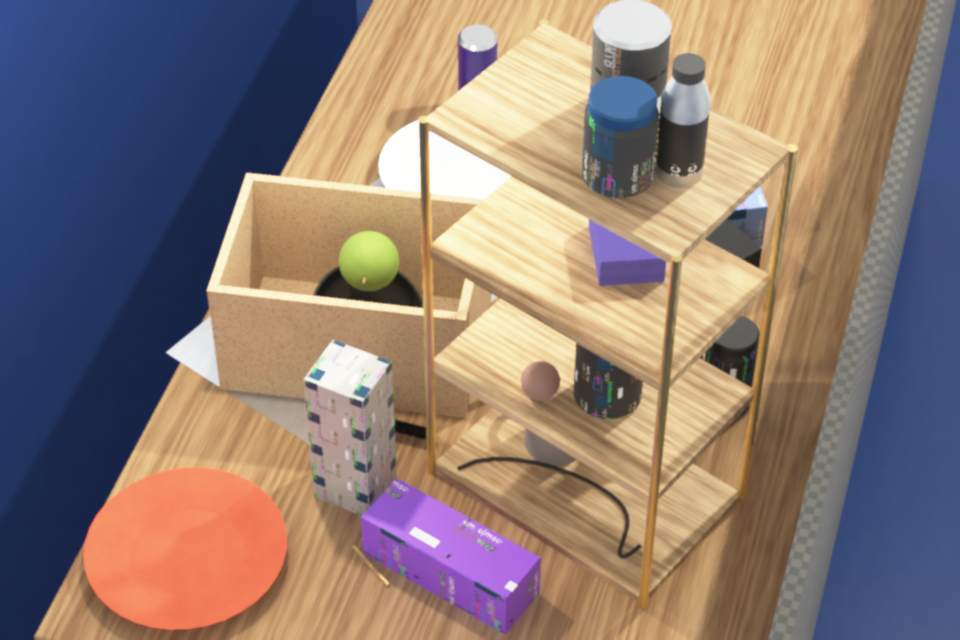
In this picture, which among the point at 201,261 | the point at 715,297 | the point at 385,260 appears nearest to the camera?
the point at 715,297

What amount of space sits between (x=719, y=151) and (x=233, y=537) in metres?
0.743

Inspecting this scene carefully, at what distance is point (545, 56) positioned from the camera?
7.050ft

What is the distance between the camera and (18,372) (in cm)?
291.2

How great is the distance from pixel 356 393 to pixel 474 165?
0.624 meters

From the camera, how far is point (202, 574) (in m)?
2.373

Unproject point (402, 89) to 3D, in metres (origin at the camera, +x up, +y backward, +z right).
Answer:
(0.318, -2.944, -0.107)

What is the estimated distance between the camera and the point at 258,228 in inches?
103.48

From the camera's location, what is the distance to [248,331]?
2.482m

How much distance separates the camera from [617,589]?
2365mm

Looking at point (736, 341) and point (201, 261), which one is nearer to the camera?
point (736, 341)

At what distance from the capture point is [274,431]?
8.271 ft

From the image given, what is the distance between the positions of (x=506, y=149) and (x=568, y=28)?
1.018 meters

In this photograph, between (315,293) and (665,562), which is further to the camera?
(315,293)

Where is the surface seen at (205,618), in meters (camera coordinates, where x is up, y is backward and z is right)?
(-0.324, -2.316, -0.298)

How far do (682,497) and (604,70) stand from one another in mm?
616

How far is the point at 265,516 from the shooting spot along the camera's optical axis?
2413 mm
